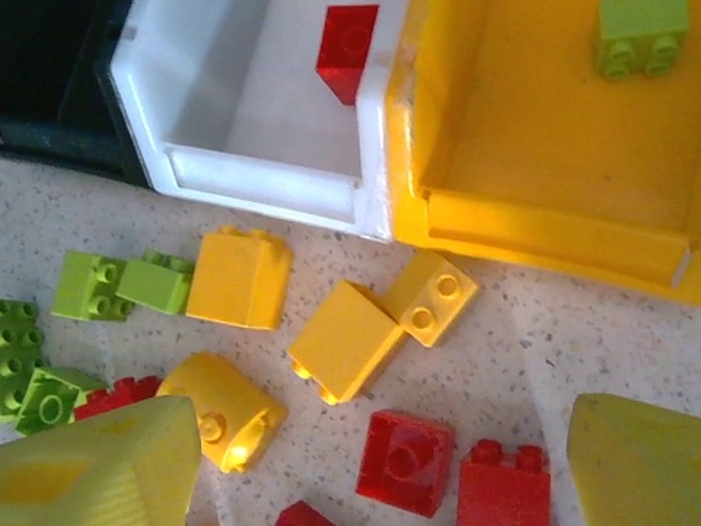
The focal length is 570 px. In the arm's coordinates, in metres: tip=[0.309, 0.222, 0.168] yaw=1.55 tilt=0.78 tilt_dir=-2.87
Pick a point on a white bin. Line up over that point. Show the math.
White bin: at (263, 185)
Spot straight below the gripper: (487, 395)
Gap right in the picture ≈ -0.086 m
Gap up in the picture ≈ 0.088 m
Picture right, in the arm's axes = (cos(yaw), sin(yaw)) = (cos(1.55), sin(1.55)) = (0.021, 1.000)
Picture up, in the arm's axes = (-sin(yaw), cos(yaw)) = (-1.000, 0.021)
Move = gap right · picture right + gap up · picture up = -0.086 · (0.021, 1.000) + 0.088 · (-1.000, 0.021) = (-0.090, -0.084) m
Goal = tip + move = (0.309, 0.222) + (-0.090, -0.084) = (0.219, 0.138) m
Distance to move = √((-0.090)² + (-0.084)²) = 0.123 m
Lined up before moving (within 0.02 m)? 0.123 ≥ 0.02, so no
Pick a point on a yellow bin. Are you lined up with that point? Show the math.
Yellow bin: at (561, 222)
Spot straight below the gripper: (487, 395)
Gap right in the picture ≈ 0.035 m
Gap up in the picture ≈ 0.060 m
Picture right, in the arm's axes = (cos(yaw), sin(yaw)) = (cos(1.55), sin(1.55)) = (0.021, 1.000)
Picture up, in the arm's axes = (-sin(yaw), cos(yaw)) = (-1.000, 0.021)
Move = gap right · picture right + gap up · picture up = 0.035 · (0.021, 1.000) + 0.060 · (-1.000, 0.021) = (-0.059, 0.036) m
Goal = tip + move = (0.309, 0.222) + (-0.059, 0.036) = (0.250, 0.258) m
Distance to move = √((-0.059)² + 0.036²) = 0.069 m
Lined up (within 0.02 m)? 0.069 ≥ 0.02, so no
